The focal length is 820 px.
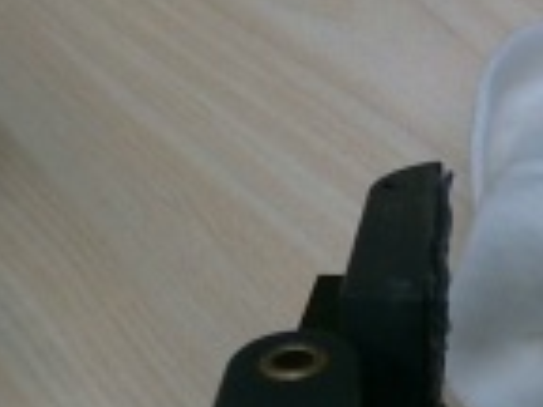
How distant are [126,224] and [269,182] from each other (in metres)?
0.03

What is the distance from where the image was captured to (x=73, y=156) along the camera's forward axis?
19.6 centimetres

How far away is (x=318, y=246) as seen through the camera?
17.0cm

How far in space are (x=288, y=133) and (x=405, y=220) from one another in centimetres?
9.9

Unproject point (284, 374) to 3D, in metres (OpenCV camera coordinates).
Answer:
(0.001, 0.014, 0.071)

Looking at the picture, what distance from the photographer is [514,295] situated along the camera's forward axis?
12.9cm

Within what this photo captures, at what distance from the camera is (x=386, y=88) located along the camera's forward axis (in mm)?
182

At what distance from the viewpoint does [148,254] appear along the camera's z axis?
18.0cm

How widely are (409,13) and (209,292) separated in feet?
0.26

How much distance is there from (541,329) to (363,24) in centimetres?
9.0

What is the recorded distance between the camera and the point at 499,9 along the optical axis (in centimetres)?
18.3

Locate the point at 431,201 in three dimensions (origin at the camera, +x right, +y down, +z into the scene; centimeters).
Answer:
(1.8, 0.0, 9.0)

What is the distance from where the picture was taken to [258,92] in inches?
7.49

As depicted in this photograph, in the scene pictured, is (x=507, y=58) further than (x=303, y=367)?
Yes

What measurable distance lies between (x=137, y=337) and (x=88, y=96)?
6.1cm

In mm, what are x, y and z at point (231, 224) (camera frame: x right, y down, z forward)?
(-7, 4, 178)

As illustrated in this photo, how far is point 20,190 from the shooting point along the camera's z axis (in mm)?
196

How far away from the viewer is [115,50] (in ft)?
0.68
